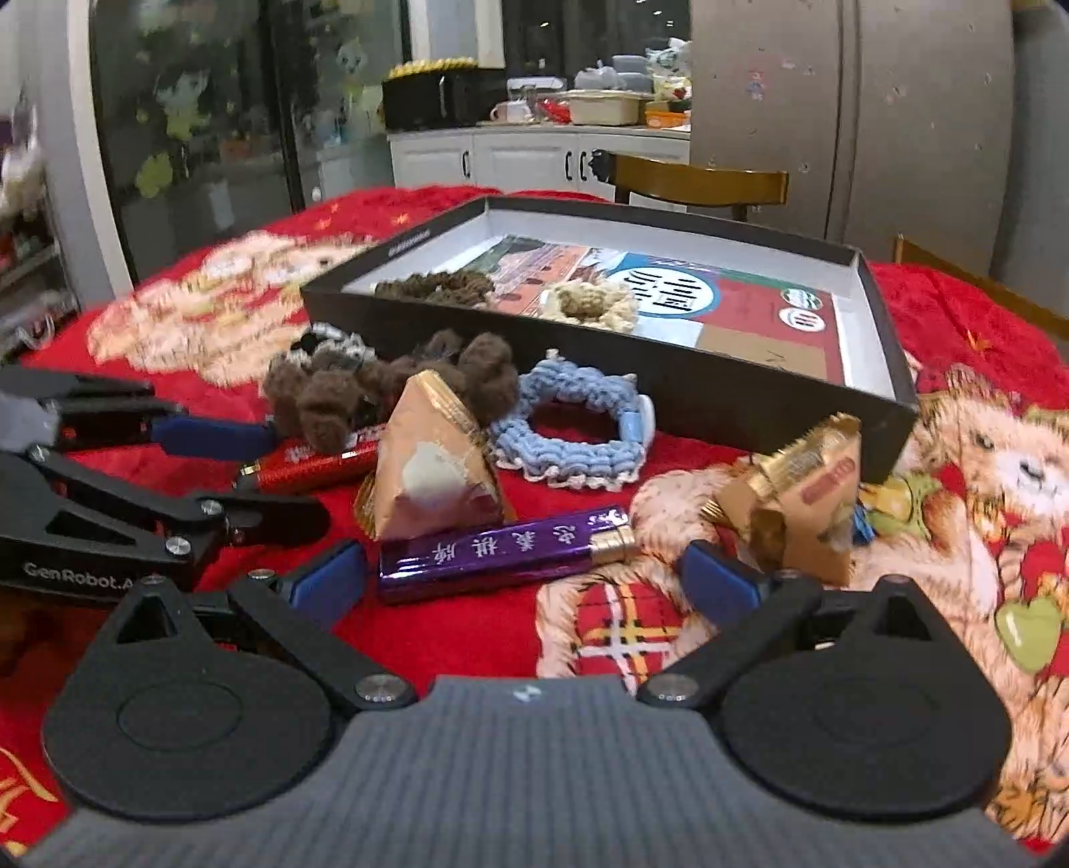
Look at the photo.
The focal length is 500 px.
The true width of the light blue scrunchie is 6 centimeters.
